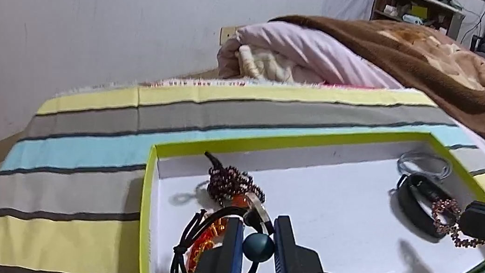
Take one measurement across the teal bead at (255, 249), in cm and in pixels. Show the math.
Physical size ≈ 1.3 cm
Edges: (247, 258), (269, 236)
Size in pixels = sqrt((269 - 247)^2 + (258 - 236)^2) = 31 px
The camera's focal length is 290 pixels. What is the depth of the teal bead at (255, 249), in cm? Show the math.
Distance from the camera = focal length * physical size / size in pixels = 290 * 1.3 / 31 = 12.2 cm
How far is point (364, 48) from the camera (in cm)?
59.3
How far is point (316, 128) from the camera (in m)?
0.305
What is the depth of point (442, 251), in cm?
18.7
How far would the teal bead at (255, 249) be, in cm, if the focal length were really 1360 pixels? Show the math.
Distance from the camera = focal length * physical size / size in pixels = 1360 * 1.3 / 31 = 57.0 cm
